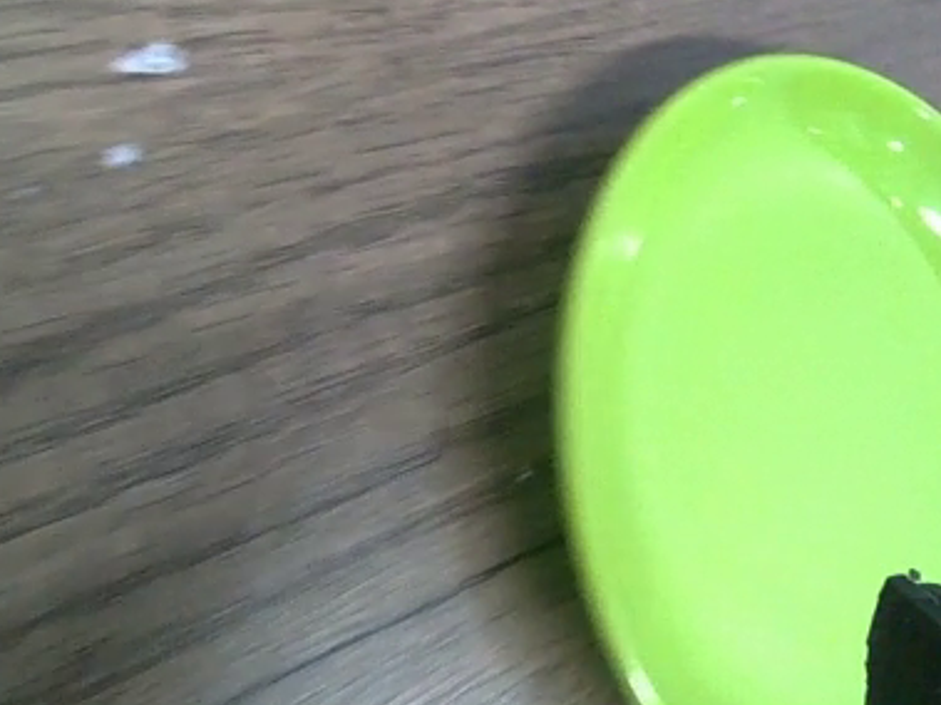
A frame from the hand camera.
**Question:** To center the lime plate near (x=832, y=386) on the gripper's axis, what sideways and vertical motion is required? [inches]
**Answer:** 3.4 in to the right, 1.1 in down

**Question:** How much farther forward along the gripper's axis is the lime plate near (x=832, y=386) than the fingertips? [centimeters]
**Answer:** ~10.0 cm

